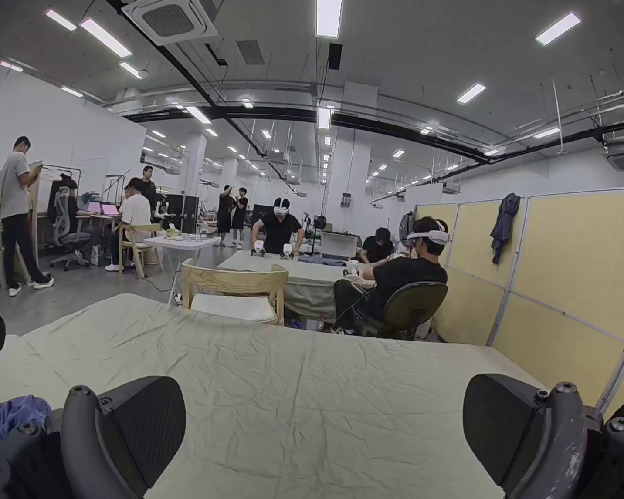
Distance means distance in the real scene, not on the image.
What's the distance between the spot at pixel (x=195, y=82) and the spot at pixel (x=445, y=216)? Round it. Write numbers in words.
Eighteen feet
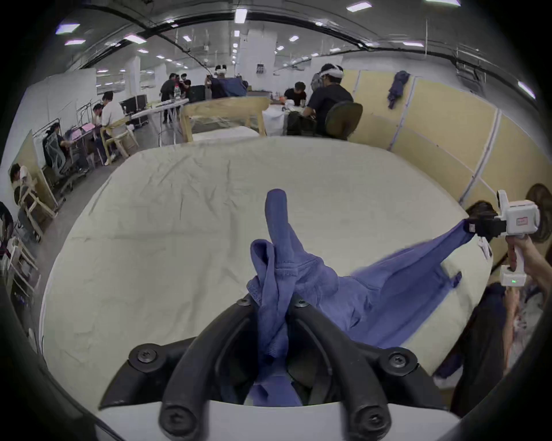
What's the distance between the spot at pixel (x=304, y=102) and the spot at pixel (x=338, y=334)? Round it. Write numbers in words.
Thirteen feet
